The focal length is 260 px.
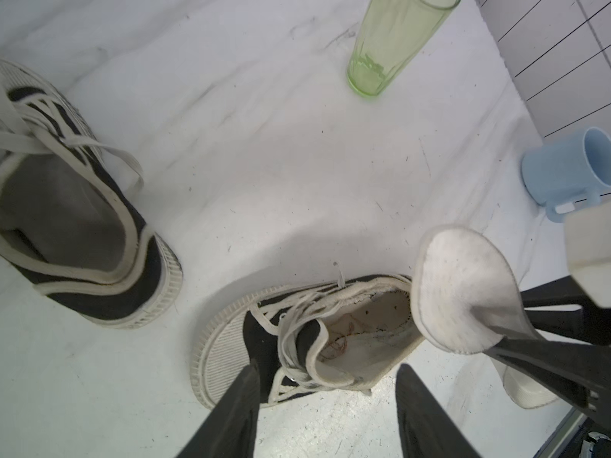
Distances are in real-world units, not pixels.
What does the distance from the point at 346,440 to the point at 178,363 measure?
0.188 m

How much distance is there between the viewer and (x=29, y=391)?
217mm

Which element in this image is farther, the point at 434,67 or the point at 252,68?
the point at 434,67

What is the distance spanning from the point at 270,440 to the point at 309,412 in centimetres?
4.3

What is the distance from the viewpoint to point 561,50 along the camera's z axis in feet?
1.469

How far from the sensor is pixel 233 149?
0.970 ft

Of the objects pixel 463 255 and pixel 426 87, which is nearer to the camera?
pixel 463 255

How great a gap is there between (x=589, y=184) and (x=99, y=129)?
0.600 meters

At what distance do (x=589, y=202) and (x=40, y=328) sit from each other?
0.644m

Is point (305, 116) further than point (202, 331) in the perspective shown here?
Yes

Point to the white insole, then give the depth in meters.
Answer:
(458, 293), 0.166 meters

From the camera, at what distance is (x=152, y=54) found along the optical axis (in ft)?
0.952

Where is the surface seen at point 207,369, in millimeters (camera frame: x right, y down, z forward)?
(-81, 110, 219)

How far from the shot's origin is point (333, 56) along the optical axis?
0.357 metres

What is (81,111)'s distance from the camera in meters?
0.263

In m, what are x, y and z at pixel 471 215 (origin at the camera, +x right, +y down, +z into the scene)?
(0.250, -0.019, 0.373)

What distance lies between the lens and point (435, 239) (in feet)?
0.481

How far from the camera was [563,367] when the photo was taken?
135 millimetres
